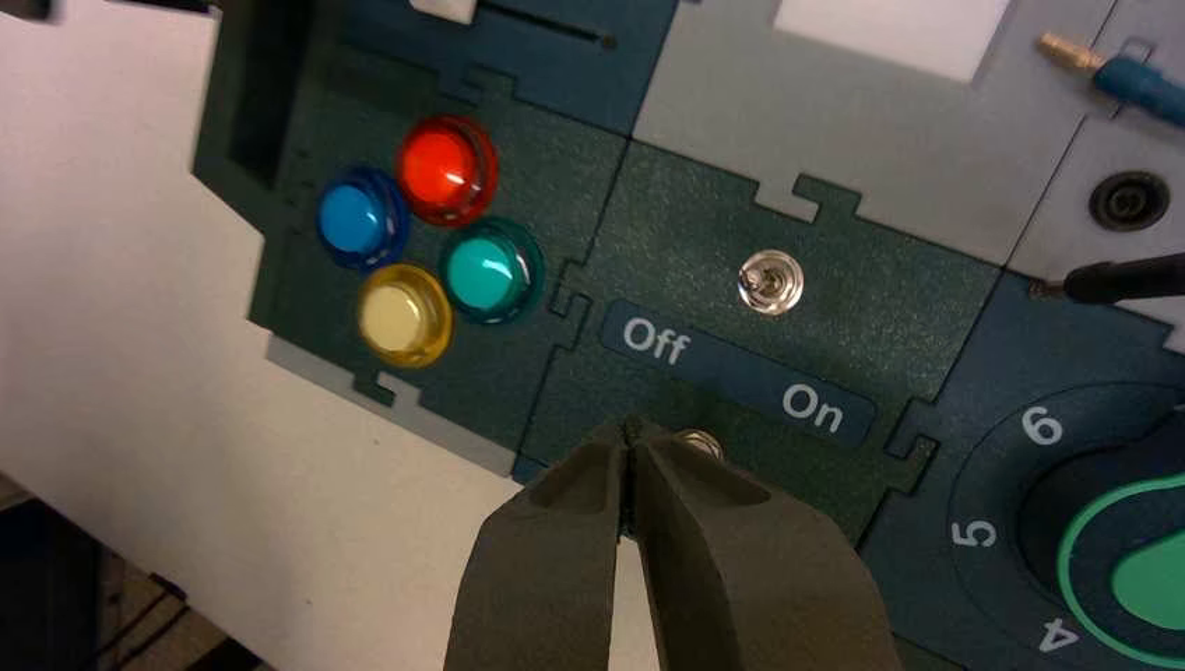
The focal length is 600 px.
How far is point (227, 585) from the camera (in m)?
0.351
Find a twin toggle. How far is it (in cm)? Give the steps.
Pixel: (770, 283)
Edges: (738, 283), (804, 283)
Size in pixels = 804 - 738 = 66 px
Real size: about 1.7 cm
Distance from the camera = focal length * real size / size in pixels = 600 * 1.7 / 66 = 15.5 cm
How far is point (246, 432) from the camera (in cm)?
32.7
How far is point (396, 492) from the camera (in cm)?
30.5
